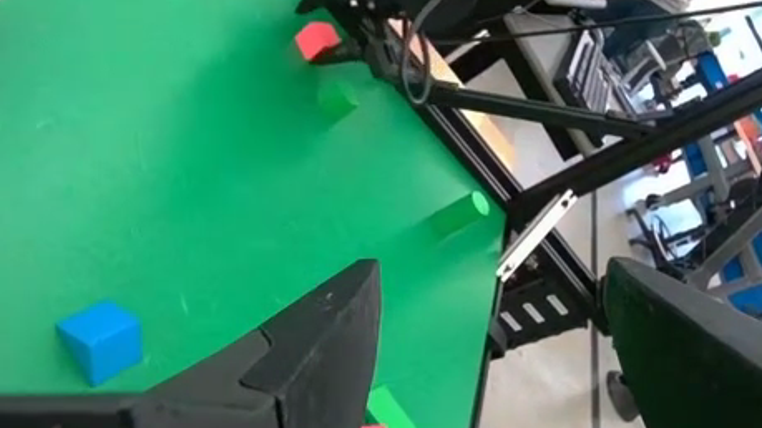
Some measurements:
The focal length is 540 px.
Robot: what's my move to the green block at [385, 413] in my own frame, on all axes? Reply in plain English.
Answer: I can touch the green block at [385, 413] with my fingertips by moving 53 mm left, 250 mm down and 242 mm forward.
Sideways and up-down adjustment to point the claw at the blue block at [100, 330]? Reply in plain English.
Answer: The gripper is lined up with the blue block at [100, 330] once it moves 195 mm left and 113 mm down.
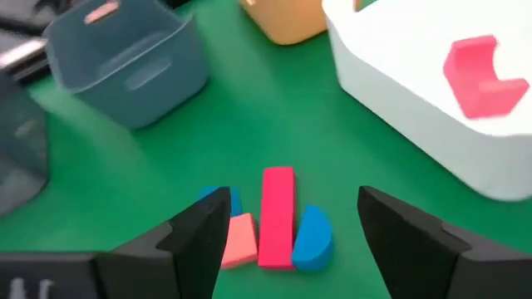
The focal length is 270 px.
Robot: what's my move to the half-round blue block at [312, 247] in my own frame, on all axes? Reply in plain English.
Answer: I can touch the half-round blue block at [312, 247] with my fingertips by moving 17 mm right, 55 mm down and 34 mm forward.
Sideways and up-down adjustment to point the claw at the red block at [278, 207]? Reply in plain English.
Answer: The gripper is lined up with the red block at [278, 207] once it moves 2 mm left and 52 mm down.
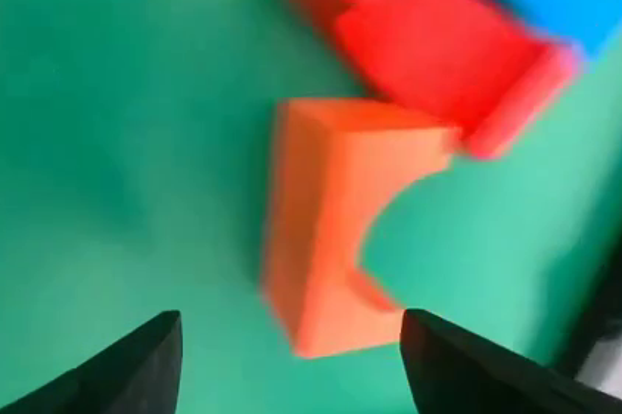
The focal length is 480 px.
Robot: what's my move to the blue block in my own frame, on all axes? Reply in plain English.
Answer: I can touch the blue block with my fingertips by moving 69 mm right, 69 mm up and 29 mm forward.
